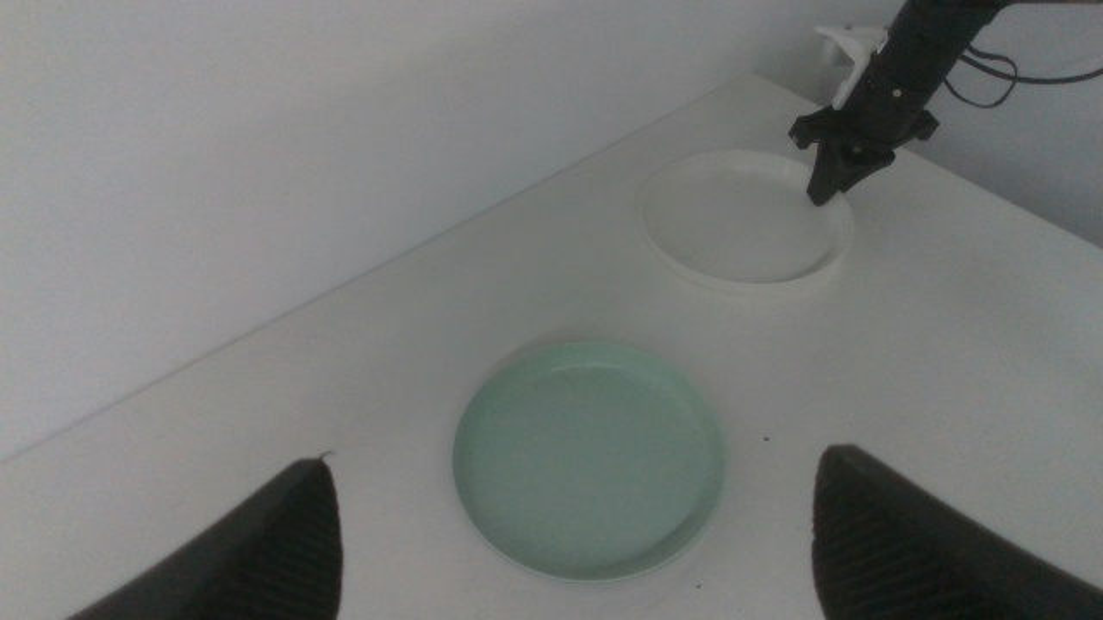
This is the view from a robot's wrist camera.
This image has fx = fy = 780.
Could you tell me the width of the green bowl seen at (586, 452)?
Roughly 19 cm.

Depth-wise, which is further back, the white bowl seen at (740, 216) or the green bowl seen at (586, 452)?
The white bowl lies farther out.

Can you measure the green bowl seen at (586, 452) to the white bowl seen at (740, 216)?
About 29 cm, straight-line.

